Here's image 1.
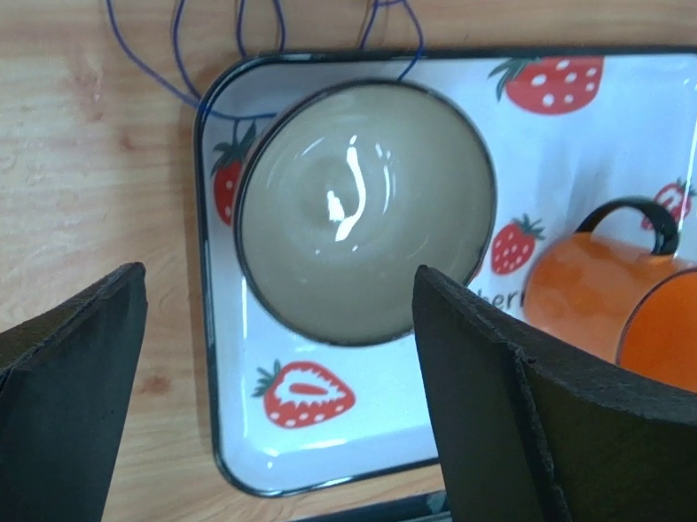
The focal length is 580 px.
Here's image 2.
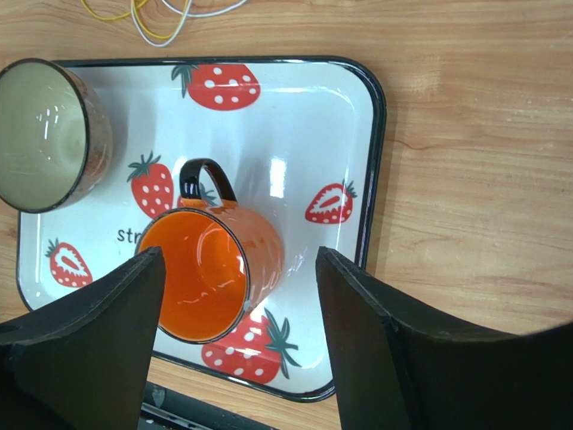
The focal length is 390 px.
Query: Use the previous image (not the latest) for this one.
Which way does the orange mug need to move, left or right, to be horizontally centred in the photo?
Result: Left
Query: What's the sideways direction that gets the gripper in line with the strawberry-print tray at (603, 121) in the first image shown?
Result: Right
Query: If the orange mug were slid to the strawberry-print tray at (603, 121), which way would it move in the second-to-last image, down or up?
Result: Up
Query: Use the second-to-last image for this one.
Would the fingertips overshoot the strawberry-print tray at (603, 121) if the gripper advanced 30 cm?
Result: Yep
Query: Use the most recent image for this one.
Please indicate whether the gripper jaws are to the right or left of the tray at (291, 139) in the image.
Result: Left
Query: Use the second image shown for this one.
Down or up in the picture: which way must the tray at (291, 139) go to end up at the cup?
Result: Down
